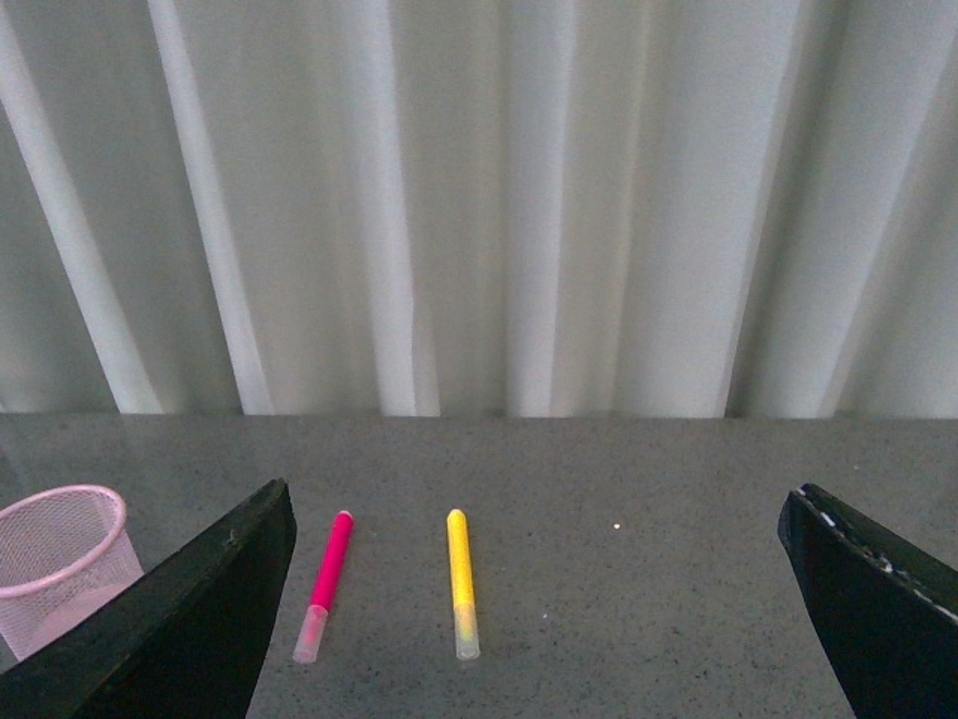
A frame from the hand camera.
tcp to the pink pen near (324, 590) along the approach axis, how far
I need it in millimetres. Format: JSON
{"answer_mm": 219}
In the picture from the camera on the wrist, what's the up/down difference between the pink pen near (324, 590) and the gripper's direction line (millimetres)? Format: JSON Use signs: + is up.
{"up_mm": -291}
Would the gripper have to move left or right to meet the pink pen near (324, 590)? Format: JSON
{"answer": "left"}
